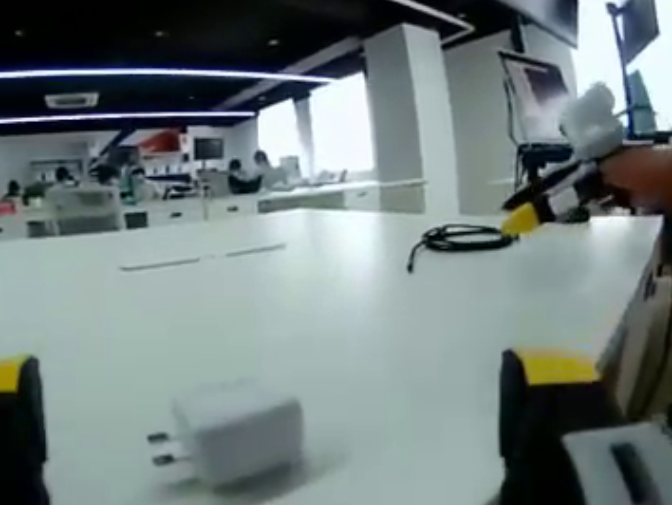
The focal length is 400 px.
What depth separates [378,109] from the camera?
4.778 metres

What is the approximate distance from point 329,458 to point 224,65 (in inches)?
227.98

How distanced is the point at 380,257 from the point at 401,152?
426.3cm

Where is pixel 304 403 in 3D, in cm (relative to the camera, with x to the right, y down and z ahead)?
(-1.5, 8.8, 21.9)

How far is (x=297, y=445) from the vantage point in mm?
160

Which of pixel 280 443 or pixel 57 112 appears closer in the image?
pixel 280 443

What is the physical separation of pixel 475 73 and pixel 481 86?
21.0 cm

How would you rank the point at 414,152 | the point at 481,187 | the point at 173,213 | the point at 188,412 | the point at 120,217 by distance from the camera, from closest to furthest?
the point at 188,412 → the point at 120,217 → the point at 173,213 → the point at 414,152 → the point at 481,187

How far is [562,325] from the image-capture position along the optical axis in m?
0.272

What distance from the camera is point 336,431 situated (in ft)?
0.625

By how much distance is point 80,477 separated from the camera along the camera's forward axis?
13.4cm

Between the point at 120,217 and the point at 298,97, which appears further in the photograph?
the point at 298,97

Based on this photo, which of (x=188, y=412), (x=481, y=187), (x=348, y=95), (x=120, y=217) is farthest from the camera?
(x=348, y=95)

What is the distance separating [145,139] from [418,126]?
4.055m

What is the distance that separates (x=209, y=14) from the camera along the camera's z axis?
3505mm

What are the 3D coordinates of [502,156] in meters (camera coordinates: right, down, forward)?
(2.143, -1.107, 4.675)

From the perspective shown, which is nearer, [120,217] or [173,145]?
[120,217]

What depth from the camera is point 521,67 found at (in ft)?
2.867

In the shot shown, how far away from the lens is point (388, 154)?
4.805 meters

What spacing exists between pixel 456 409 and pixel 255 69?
5.941m

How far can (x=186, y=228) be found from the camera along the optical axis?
105.7 centimetres

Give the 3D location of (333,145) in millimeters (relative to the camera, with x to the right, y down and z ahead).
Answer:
(-28, -1609, 5895)

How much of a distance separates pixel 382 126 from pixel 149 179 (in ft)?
11.690
